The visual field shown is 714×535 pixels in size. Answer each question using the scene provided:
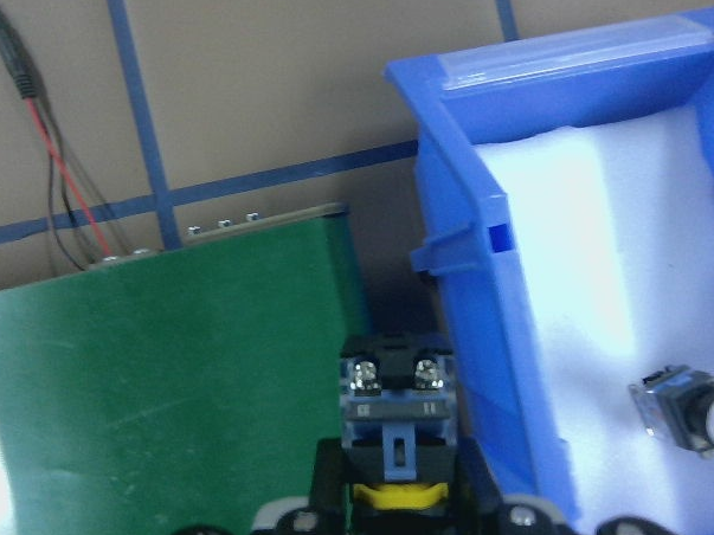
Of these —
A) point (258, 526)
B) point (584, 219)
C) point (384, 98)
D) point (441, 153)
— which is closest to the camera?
point (258, 526)

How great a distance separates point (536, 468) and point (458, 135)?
0.457 feet

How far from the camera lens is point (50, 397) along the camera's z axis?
0.817ft

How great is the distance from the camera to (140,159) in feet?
1.08

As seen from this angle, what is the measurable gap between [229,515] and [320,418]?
0.199 ft

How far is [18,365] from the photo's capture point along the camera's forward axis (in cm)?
24.9

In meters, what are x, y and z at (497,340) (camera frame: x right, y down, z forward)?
(0.057, 0.030, 0.224)

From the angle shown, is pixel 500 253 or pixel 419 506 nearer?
pixel 419 506

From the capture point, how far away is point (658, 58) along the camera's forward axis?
297 millimetres

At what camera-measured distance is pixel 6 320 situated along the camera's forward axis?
9.82 inches

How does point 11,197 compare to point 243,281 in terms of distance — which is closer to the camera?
point 243,281

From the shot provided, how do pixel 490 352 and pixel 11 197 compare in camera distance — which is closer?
pixel 490 352

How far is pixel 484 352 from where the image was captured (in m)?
0.26

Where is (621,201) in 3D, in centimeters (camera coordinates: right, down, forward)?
(15.7, -3.9, 32.8)

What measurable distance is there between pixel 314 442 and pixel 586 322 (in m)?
0.17

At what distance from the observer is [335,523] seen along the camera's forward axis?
0.375ft

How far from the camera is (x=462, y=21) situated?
0.35 m

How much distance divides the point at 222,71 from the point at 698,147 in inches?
11.53

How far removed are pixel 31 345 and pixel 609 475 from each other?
316mm

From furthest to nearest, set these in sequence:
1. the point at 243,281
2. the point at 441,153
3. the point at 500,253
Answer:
the point at 243,281, the point at 441,153, the point at 500,253

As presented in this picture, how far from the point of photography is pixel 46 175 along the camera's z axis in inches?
12.73

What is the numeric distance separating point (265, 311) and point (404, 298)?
0.11m

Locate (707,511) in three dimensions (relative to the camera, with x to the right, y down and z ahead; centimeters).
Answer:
(21.0, 14.6, 32.6)
